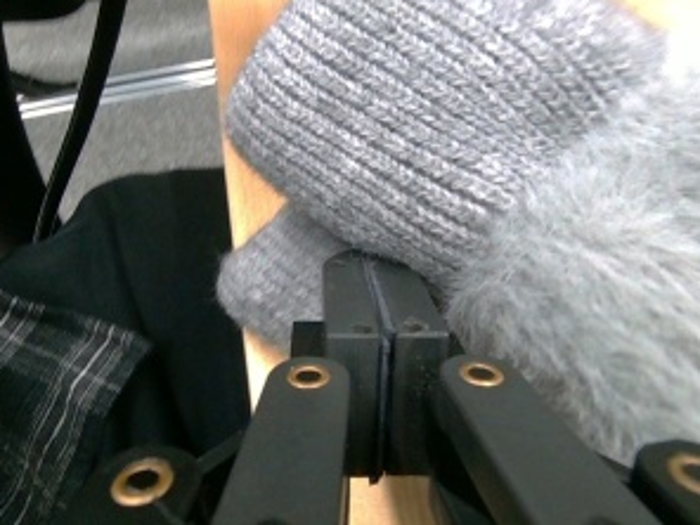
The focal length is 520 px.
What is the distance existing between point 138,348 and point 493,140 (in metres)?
0.17

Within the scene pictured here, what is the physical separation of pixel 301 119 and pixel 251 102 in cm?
1.4

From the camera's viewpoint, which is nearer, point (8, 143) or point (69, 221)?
point (69, 221)

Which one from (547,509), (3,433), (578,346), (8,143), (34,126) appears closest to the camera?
(547,509)

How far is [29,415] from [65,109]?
3.590ft

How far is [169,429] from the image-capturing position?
213 mm

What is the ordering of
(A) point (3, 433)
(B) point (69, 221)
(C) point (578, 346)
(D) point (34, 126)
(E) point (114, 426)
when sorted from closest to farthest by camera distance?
(C) point (578, 346), (A) point (3, 433), (E) point (114, 426), (B) point (69, 221), (D) point (34, 126)

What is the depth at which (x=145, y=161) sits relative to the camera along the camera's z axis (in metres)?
1.02

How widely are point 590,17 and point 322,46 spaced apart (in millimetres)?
58

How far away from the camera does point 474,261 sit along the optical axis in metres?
0.12

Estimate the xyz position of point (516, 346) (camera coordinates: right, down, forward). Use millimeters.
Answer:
(35, 18, 111)

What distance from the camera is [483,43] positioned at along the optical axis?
11.3 cm

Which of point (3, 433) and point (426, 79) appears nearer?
point (426, 79)

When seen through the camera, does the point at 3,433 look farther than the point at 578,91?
Yes

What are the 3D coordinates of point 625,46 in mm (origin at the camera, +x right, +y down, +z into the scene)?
(59, -47, 113)

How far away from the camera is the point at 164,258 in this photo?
25.1 centimetres

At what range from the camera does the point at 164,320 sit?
0.768 ft

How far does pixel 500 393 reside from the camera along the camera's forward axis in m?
0.07

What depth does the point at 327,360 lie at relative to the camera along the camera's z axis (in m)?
0.07

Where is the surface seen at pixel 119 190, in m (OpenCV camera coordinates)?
(-0.130, -0.041, 0.281)

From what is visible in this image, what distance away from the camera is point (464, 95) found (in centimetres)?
11.6

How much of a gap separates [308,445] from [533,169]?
86mm
